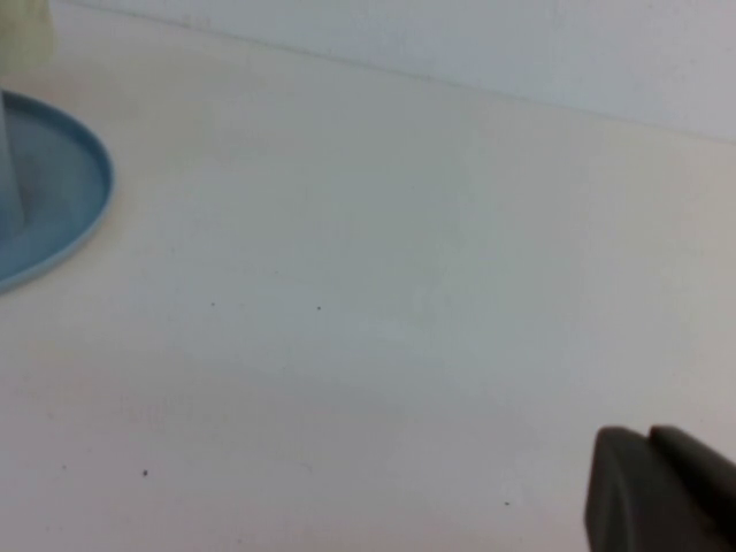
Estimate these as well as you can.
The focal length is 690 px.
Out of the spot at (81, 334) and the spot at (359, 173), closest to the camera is the spot at (81, 334).
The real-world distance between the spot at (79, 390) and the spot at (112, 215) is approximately 112 mm.
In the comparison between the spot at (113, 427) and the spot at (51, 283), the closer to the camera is the spot at (113, 427).
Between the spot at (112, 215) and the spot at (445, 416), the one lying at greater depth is the spot at (112, 215).
